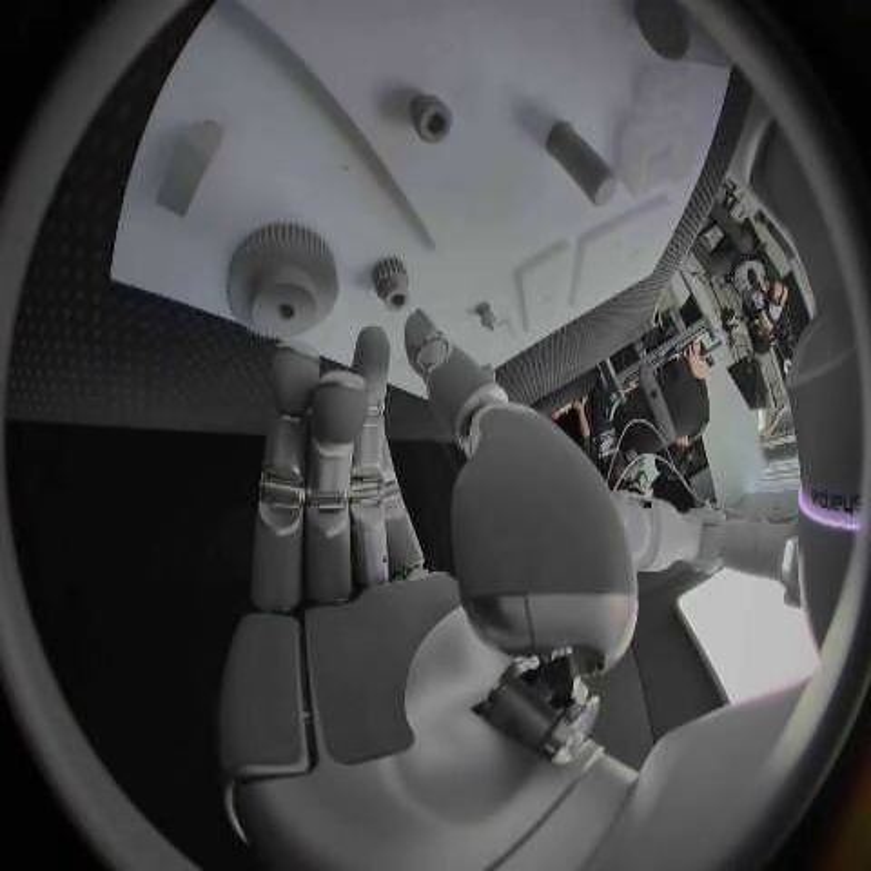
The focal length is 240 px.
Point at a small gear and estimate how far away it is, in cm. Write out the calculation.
Pixel: (391, 280)
Edge pixels: (374, 289), (407, 278)
Span in the image = sqrt((407 - 374)^2 + (289 - 278)^2) = 35 px
Real span ≈ 2.1 cm
Depth = focal length * real span / span in the image = 240 * 2.1 / 35 = 14.4 cm
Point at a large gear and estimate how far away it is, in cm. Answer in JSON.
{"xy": [282, 276], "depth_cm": 9.4}
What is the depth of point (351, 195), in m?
0.091
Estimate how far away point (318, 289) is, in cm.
11.2
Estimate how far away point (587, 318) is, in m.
0.321
